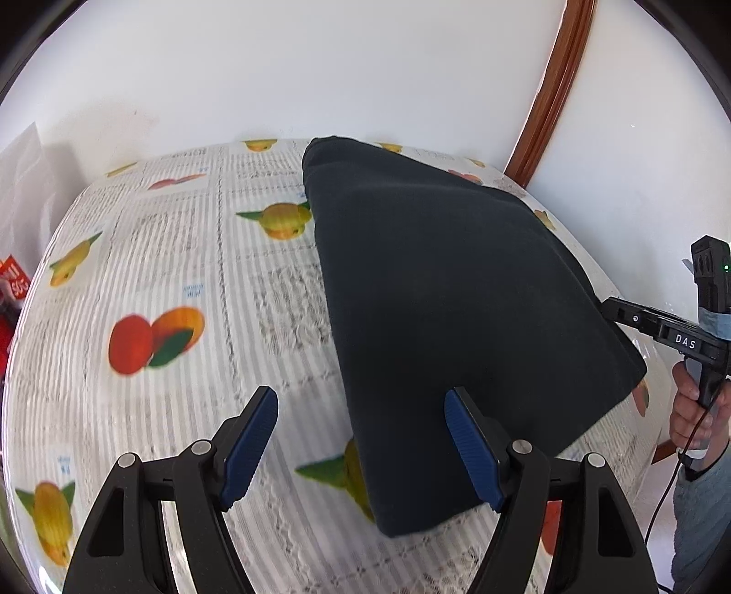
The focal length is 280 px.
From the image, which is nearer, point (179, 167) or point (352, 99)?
point (179, 167)

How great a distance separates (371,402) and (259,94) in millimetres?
507

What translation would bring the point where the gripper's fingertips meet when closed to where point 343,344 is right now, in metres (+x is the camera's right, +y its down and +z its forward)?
(-0.007, -0.019, 0.013)

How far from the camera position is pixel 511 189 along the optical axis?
1.768 ft

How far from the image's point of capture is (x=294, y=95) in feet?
1.239

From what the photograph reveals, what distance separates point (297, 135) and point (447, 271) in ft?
1.469

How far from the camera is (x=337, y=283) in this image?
0.523ft

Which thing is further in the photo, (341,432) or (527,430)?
(341,432)

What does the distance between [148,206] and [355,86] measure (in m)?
0.409

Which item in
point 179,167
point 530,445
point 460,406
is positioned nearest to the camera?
point 530,445

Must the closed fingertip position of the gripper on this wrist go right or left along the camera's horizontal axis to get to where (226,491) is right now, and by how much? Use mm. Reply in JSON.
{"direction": "left", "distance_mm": 35}

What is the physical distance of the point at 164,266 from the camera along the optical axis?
215 mm

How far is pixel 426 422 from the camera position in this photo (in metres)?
0.126

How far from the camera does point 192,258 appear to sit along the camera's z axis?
8.93 inches

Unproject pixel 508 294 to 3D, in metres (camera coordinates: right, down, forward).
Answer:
(0.105, -0.013, 0.176)

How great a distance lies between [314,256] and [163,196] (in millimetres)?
237

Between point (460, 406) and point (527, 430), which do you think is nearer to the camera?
point (460, 406)

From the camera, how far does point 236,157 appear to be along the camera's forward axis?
36.5 centimetres

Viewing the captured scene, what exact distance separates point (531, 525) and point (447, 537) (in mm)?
131

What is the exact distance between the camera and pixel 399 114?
0.473 meters

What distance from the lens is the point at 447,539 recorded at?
0.420 feet

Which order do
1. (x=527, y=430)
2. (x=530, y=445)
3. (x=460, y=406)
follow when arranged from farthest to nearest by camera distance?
1. (x=527, y=430)
2. (x=460, y=406)
3. (x=530, y=445)

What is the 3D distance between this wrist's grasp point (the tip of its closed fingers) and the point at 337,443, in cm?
5.5

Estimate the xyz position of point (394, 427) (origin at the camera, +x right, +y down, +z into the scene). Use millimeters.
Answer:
(17, 53, 124)

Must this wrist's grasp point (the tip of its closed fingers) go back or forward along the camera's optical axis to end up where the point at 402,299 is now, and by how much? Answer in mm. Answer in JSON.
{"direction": "forward", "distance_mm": 27}

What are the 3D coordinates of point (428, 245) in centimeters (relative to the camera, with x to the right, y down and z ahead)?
(4.8, -4.7, 18.4)

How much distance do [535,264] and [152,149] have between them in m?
0.593
